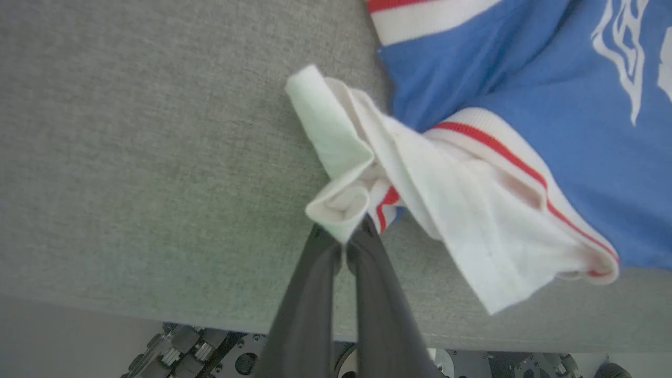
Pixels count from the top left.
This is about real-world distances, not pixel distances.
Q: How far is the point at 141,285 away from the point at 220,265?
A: 0.031 m
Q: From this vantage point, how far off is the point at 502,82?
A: That's 0.101 m.
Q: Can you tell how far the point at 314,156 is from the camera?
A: It's roughly 0.100 m from the lens.
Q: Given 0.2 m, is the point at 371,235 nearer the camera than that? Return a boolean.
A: true
